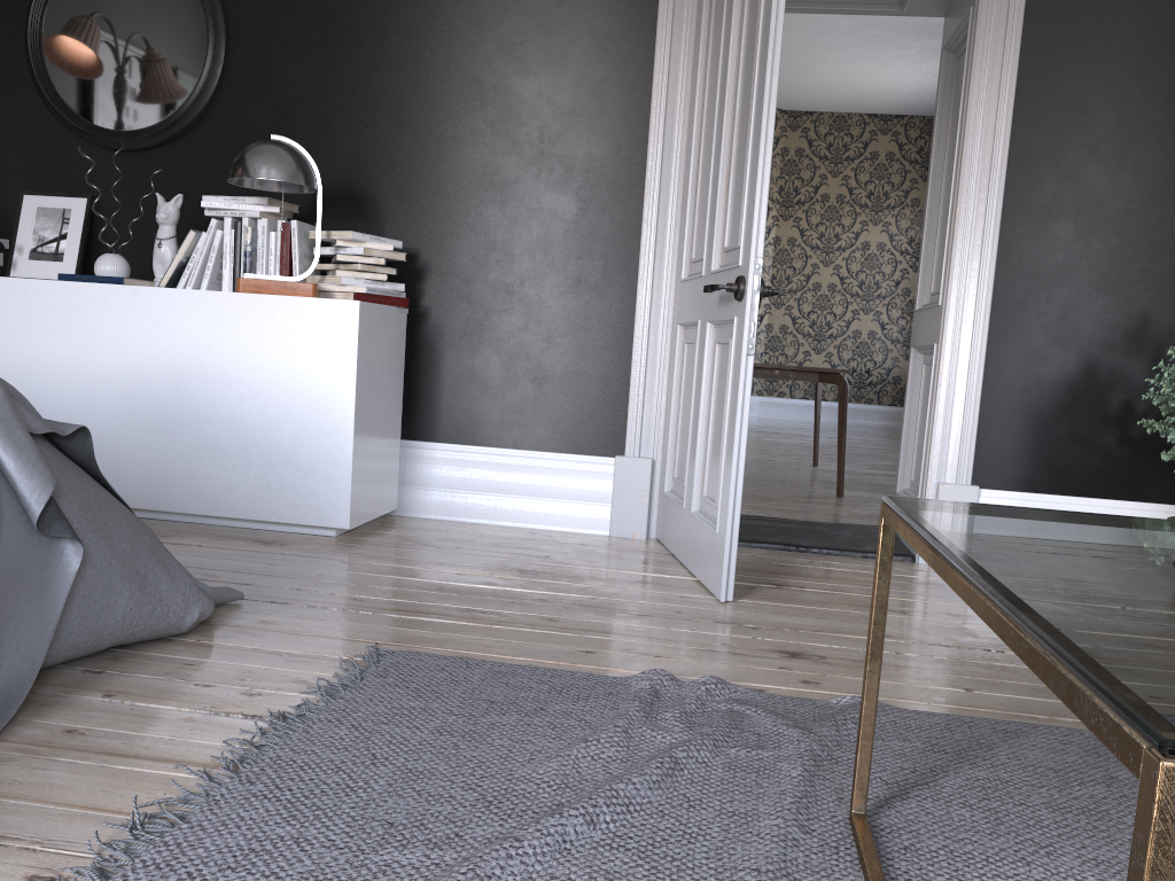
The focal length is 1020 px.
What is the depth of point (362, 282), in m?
4.06
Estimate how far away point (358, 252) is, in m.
4.06
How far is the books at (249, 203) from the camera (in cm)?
414.9
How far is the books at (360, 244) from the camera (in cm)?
409.3
